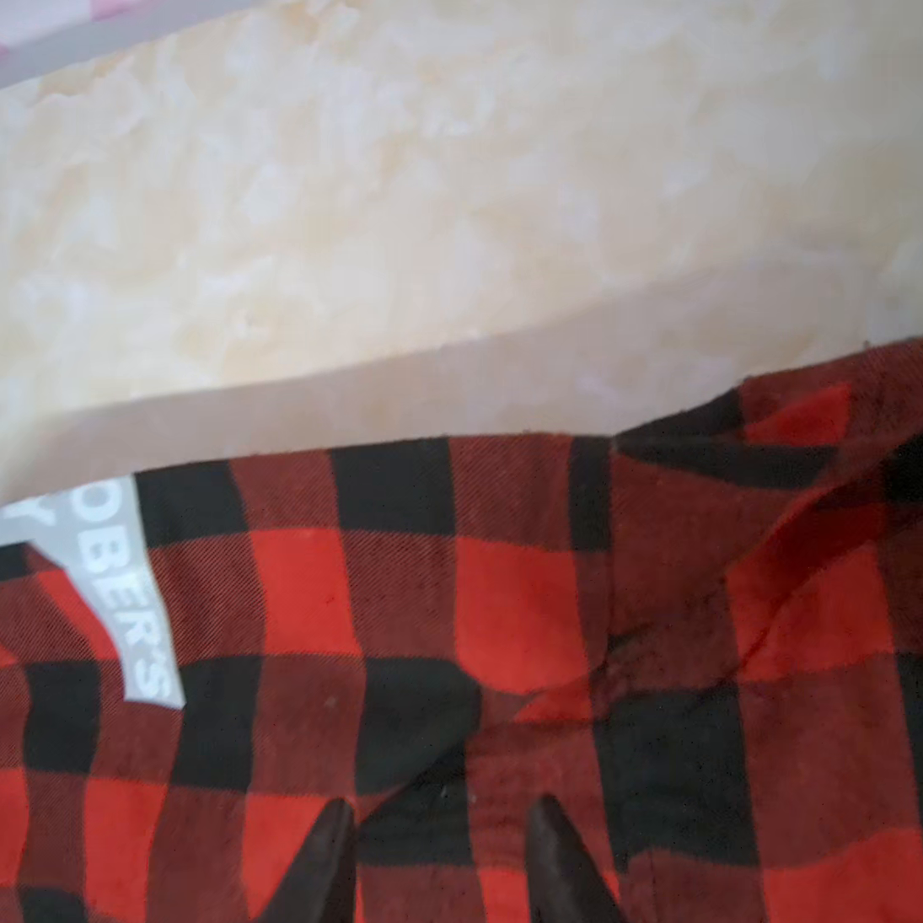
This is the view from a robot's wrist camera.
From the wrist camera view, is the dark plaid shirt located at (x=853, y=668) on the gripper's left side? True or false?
False
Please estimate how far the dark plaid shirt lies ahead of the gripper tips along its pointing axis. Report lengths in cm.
4.1
